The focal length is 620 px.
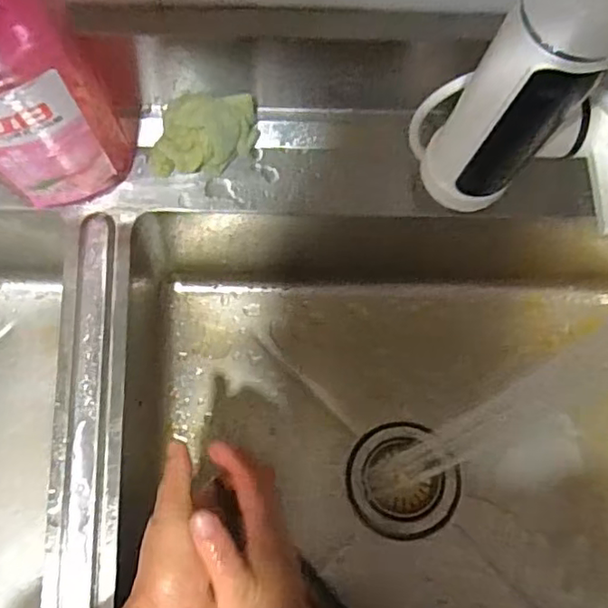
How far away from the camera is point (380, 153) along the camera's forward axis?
0.515 m

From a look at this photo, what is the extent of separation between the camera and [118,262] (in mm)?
461

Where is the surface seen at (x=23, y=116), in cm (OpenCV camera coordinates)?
(-15.1, -10.0, 33.1)

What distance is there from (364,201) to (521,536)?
0.371m

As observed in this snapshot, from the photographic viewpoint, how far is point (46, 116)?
0.338 metres

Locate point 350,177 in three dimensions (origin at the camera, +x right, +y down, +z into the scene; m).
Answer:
(0.037, -0.102, 0.525)

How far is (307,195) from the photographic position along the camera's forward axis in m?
0.532

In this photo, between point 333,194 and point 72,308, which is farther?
point 333,194

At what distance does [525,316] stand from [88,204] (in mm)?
457

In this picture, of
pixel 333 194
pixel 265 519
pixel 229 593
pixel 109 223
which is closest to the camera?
pixel 229 593

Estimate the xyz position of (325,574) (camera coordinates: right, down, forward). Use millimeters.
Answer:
(20, 263, 580)

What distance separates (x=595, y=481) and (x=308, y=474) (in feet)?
0.948

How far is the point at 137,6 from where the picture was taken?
44.0 centimetres

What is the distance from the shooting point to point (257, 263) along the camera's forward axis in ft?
1.901

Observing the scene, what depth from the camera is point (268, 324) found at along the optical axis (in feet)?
2.105

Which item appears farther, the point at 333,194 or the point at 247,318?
the point at 247,318

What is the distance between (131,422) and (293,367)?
0.179m

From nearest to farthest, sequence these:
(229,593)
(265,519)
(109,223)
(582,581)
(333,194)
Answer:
(229,593), (265,519), (109,223), (333,194), (582,581)

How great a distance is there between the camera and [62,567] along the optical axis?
401 millimetres

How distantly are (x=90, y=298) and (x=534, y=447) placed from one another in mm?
463

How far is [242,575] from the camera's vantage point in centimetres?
36.4

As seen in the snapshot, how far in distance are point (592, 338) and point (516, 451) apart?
0.143 meters
